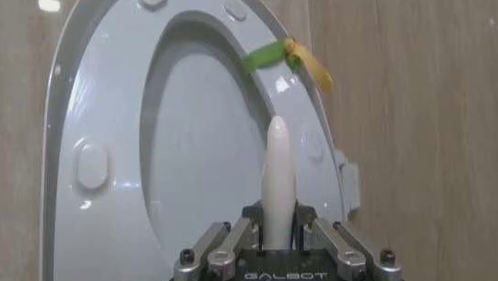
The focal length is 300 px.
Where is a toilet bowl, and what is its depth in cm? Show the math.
Pixel: (158, 117)
Edges: (44, 143), (332, 146)
Span in pixels = √((332 − 44)² + (146 − 143)²) = 288 px
Real span ≈ 37.6 cm
Depth = focal length × real span / span in pixels = 300 × 37.6 / 288 = 39.2 cm
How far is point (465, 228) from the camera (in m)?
0.585
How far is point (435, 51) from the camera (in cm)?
63.0
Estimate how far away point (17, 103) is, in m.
0.571
